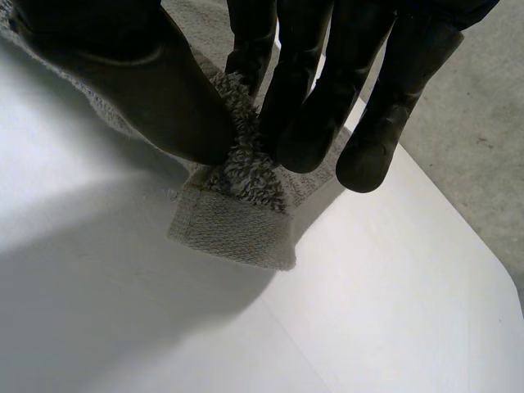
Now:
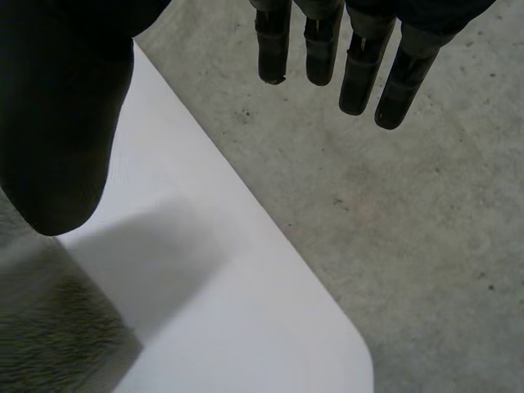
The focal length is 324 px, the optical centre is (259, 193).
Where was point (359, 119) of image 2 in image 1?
[509, 59]
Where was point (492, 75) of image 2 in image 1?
out of view
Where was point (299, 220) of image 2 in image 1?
[440, 160]
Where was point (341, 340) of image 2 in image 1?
[487, 260]
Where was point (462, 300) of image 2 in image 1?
out of view
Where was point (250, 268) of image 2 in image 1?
[412, 189]
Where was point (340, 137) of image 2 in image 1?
[486, 80]
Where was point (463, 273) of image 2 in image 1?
out of view
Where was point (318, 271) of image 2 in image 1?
[458, 205]
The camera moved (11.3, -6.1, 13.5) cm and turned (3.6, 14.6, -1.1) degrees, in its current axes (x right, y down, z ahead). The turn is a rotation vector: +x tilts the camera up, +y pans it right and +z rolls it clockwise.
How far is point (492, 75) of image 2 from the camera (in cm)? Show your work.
Match in image 1: out of view, so can't triangulate
Depth by eye ≈ 41.0 cm
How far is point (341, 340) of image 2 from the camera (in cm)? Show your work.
Match in image 1: (487, 260)
Lens distortion: small
With the camera's turn undone = (487, 260) rotated by (-3.6, -14.6, 1.1) degrees = (381, 275)
Disparity in y = 275 - 340 = -65 px
Pixels from centre = 275 - 193 = 82 px
Depth = (focal length * move down - pixels from centre * move ahead) / disparity = (324 * (-6.1) - 82 * 13.5) / (-65) = (-1976.4 - 1107) / (-65) = -3083.4 / (-65) = 47.4 cm
